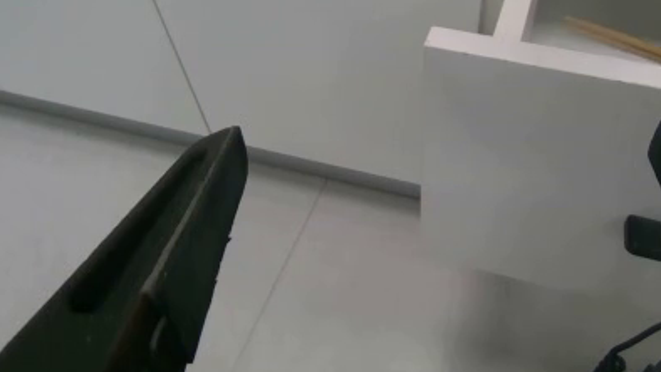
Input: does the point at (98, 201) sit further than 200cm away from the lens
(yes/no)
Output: no
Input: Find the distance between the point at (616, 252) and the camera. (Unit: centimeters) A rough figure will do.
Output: 34cm
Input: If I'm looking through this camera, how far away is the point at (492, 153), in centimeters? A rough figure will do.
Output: 32cm
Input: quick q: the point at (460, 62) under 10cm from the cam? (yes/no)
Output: no
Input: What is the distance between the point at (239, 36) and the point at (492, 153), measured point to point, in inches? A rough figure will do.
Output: 16in
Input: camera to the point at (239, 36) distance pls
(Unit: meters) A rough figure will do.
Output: 0.64m
